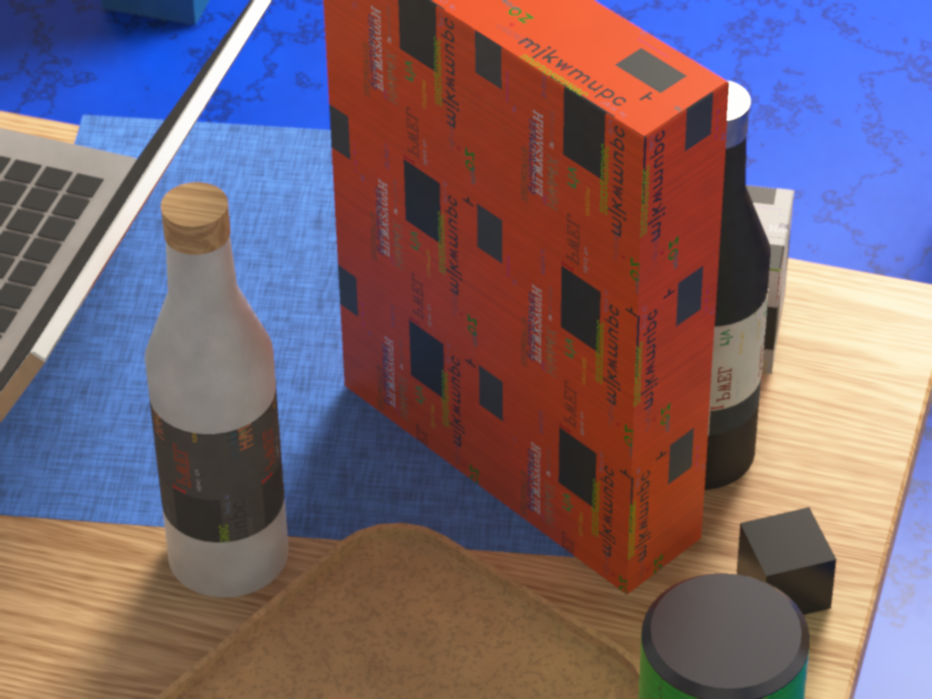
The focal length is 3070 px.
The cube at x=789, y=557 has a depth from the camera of 1.47 m.
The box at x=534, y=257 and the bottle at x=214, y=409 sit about 0.16 m from each other.
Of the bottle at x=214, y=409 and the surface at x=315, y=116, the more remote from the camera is the surface at x=315, y=116.
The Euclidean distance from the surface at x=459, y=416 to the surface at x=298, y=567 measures 0.11 m.
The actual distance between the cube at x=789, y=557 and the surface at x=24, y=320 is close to 0.44 m.
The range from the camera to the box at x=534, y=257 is 1.41 m.
